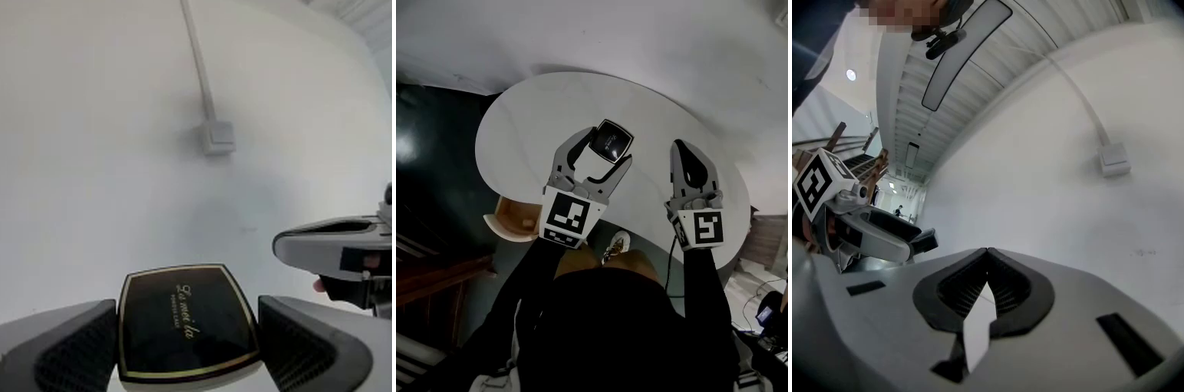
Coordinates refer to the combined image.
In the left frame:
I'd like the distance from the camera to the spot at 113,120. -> 46.1 cm
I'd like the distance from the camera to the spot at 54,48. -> 41.7 cm
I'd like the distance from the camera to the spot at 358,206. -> 72.8 cm
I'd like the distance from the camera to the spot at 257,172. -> 58.0 cm
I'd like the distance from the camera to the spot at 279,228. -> 58.2 cm
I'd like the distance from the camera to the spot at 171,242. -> 47.8 cm
